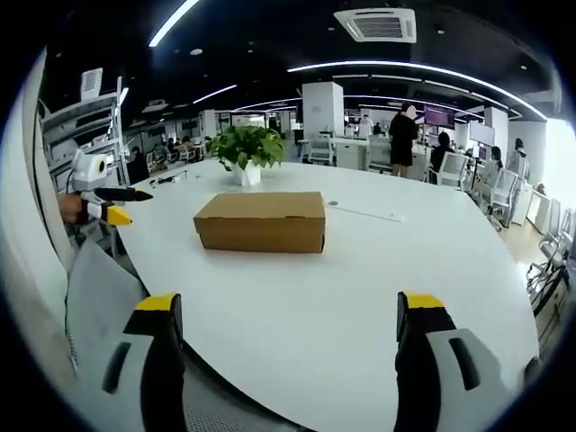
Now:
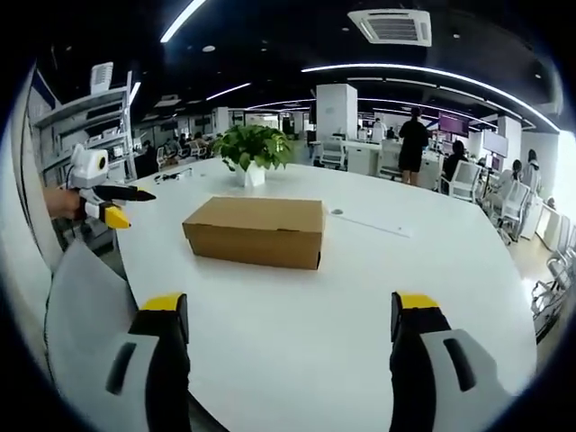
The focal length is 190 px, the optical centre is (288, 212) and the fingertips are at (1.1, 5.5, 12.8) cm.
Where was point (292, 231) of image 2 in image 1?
[298, 218]
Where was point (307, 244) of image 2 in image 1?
[311, 229]
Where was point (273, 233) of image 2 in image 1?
[281, 221]
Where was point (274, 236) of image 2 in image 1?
[281, 224]
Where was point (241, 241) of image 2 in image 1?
[251, 231]
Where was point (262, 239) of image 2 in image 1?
[270, 228]
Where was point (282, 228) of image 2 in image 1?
[289, 215]
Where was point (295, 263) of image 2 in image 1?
[300, 248]
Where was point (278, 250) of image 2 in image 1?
[284, 237]
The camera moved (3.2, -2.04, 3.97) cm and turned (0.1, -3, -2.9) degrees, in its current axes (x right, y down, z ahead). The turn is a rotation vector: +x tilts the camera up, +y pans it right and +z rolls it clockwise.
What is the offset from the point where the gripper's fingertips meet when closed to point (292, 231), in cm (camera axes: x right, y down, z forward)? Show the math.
Same point in image 1: (298, 218)
Lens distortion: small
Corrected for the turn = (298, 218) rotated by (-0.1, 3, 2.9) degrees = (308, 219)
Disparity in x = 308 - 292 = 16 px
Pixels from centre = 308 - 288 = 20 px
Depth = (focal length × move right - pixels from centre × move ahead) / disparity = (190 × 3.2 - 20 × 3.97) / 16 = (608 - 79.4) / 16 = 528.6 / 16 = 33.0 cm
Right of the camera = (x - centre x) × depth / focal length = (292 - 288) × 33.0 / 190 = 0.7 cm
Down from the camera = (y - centre y) × depth / focal length = (231 - 212) × 33.0 / 190 = 3.3 cm
Offset = (right, down, depth) - fingertips = (0.7, 3.3, 33.0) - (1.1, 5.5, 12.8) = (-0.4, -2.2, 20.2) cm
Would the fingertips close on that exact spot? no
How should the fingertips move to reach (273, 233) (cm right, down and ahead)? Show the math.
Same point in image 1: (281, 221)
Lens distortion: too large to triangulate
Estimated depth ≈ 34.4 cm
Right of the camera = (x - centre x) × depth / focal length = (273 - 288) × 34.4 / 190 = -2.7 cm
Down from the camera = (y - centre y) × depth / focal length = (233 - 212) × 34.4 / 190 = 3.8 cm
Offset = (right, down, depth) - fingertips = (-2.7, 3.8, 34.4) - (1.1, 5.5, 12.8) = (-3.8, -1.7, 21.6) cm
Would the fingertips close on that exact spot? no
